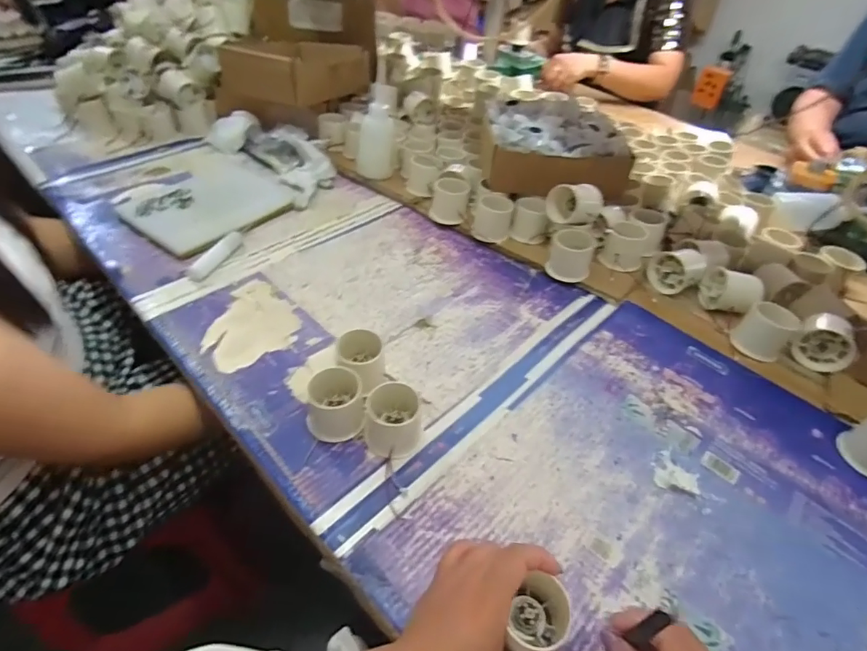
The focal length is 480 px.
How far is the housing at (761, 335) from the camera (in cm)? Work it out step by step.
Edge pixels: (784, 307), (744, 355)
True size ≈ 7.4 cm
Size in the image = √((784 - 744)² + (355 - 307)²) = 62 px
Depth = focal length · true size / size in the image = 480 · 7.4 / 62 = 57.3 cm
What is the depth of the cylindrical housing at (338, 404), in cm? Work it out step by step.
Edge pixels: (335, 365), (335, 443)
True size ≈ 7.6 cm
Size in the image = 443 - 365 = 78 px
Depth = focal length · true size / size in the image = 480 · 7.6 / 78 = 46.8 cm
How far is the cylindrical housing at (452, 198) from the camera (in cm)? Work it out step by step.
Edge pixels: (453, 177), (445, 225)
True size ≈ 7.4 cm
Size in the image = √((453 - 445)² + (225 - 177)²) = 49 px
Depth = focal length · true size / size in the image = 480 · 7.4 / 49 = 72.5 cm
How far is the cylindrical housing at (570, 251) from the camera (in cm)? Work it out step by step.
Edge pixels: (578, 226), (562, 282)
True size ≈ 7.8 cm
Size in the image = √((578 - 562)² + (282 - 226)²) = 58 px
Depth = focal length · true size / size in the image = 480 · 7.8 / 58 = 64.6 cm
